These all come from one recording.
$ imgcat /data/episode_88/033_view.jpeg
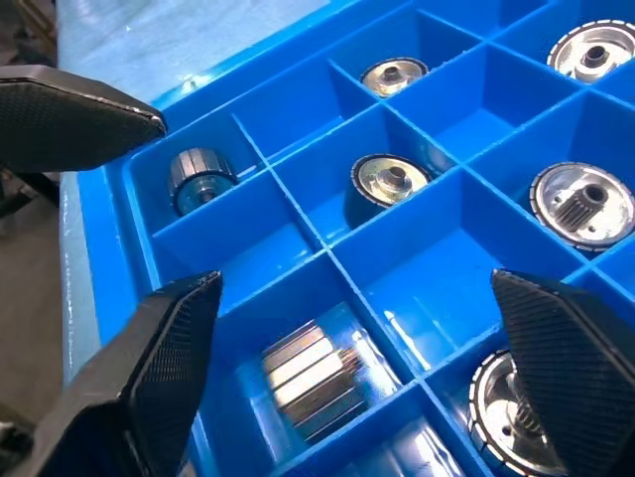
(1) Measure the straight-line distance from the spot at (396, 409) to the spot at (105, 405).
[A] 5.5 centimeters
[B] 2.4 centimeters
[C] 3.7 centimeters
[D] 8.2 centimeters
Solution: D
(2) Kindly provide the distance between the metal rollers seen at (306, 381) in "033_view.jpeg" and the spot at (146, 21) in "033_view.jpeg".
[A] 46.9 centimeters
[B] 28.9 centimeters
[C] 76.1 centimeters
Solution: A
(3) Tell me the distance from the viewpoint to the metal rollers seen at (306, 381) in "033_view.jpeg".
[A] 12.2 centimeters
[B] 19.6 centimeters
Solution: A
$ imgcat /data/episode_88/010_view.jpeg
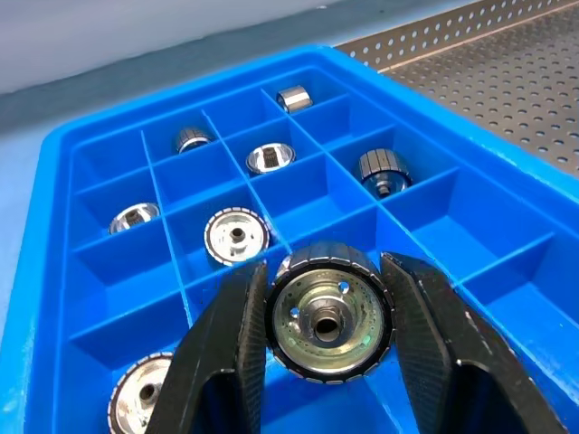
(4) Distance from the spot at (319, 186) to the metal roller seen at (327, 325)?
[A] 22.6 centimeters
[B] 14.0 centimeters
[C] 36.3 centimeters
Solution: B
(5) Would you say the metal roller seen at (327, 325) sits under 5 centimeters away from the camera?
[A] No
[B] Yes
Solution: A
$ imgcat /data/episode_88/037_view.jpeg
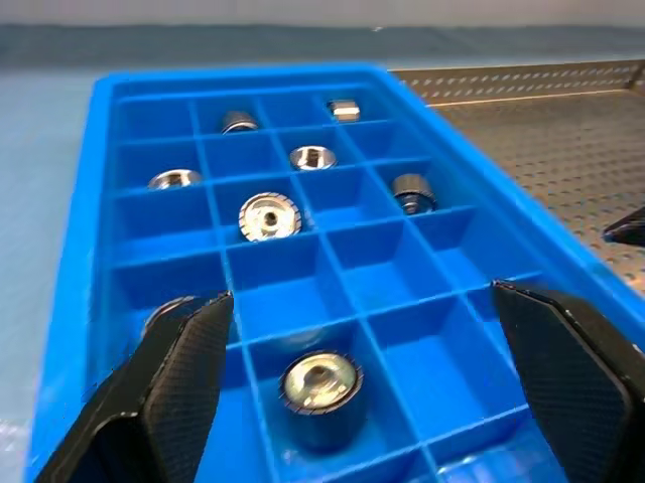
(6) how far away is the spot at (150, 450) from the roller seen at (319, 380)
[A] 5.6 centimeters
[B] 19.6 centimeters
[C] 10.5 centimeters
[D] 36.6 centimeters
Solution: C
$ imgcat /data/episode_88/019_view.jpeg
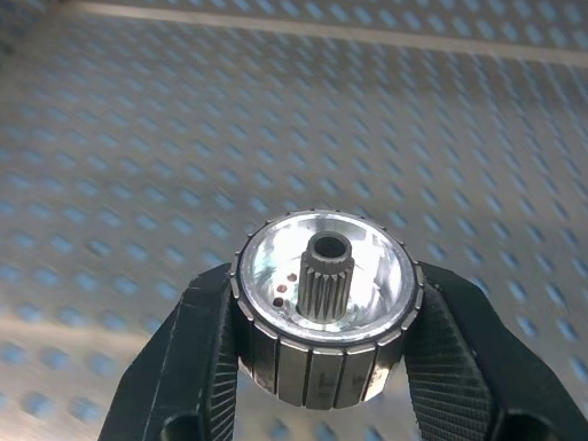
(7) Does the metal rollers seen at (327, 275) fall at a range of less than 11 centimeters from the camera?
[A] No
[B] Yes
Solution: B
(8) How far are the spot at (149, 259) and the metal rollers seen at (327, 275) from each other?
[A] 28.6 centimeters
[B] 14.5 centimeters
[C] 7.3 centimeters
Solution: B
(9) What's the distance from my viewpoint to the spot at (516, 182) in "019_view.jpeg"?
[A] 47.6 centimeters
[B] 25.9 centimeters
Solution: B
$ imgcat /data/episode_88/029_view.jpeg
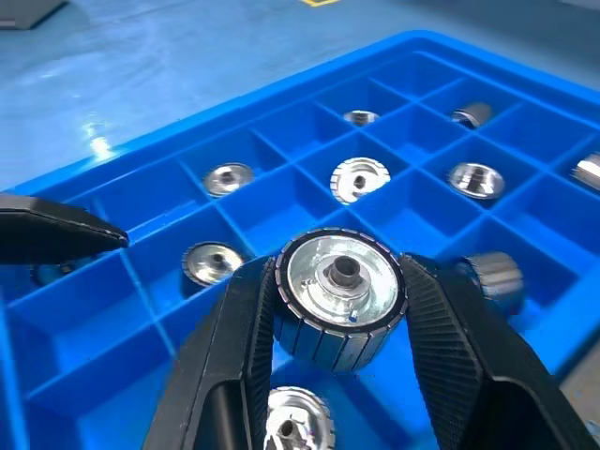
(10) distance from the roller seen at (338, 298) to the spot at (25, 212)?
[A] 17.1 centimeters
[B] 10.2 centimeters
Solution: B
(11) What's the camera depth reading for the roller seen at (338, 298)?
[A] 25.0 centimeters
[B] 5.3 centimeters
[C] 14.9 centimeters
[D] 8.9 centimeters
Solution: D
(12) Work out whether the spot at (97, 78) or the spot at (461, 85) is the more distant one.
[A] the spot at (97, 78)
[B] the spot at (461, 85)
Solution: A
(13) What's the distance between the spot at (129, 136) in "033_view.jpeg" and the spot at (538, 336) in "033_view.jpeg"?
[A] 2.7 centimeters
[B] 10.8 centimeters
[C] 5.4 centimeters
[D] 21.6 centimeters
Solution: B
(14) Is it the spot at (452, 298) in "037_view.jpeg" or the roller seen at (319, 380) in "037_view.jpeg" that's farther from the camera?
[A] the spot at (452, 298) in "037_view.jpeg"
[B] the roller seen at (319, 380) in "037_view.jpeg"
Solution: A
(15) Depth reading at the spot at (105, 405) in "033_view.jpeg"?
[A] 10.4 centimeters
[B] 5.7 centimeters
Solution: B
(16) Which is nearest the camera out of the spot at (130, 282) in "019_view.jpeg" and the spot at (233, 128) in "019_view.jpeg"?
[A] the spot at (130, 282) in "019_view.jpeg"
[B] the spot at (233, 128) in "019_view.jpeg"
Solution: A
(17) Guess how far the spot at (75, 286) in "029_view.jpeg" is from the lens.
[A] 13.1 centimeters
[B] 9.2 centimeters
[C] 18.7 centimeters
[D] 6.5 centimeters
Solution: C
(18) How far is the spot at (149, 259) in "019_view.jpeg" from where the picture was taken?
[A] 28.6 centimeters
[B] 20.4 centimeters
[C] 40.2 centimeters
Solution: B
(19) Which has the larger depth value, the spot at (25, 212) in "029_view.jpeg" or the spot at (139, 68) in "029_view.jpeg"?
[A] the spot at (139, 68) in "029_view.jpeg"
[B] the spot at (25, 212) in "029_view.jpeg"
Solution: A
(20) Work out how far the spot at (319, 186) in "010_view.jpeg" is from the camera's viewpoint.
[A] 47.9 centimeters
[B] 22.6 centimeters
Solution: B
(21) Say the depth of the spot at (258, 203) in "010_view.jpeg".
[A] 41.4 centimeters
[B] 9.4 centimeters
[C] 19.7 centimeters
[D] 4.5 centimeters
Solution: C
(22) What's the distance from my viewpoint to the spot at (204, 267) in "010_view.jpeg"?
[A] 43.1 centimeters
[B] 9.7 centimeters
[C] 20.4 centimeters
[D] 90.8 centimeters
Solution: C
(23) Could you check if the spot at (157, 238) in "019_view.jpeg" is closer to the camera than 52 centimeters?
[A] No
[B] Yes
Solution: B
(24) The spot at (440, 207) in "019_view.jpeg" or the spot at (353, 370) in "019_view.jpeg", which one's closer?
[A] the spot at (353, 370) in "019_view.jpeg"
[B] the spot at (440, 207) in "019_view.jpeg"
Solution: A
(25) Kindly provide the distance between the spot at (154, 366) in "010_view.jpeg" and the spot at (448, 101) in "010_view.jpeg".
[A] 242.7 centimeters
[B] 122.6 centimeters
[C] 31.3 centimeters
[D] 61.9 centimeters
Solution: C
